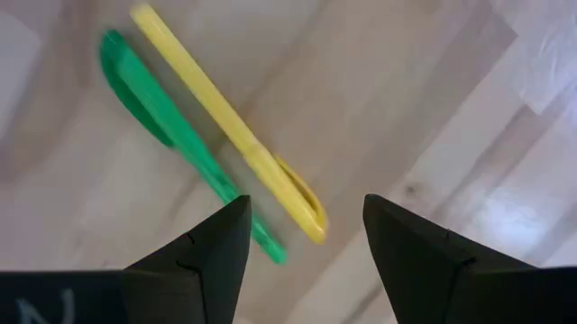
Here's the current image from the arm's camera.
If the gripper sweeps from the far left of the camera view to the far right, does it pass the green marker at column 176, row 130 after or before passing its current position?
before
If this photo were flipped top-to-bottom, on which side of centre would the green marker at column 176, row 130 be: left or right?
left
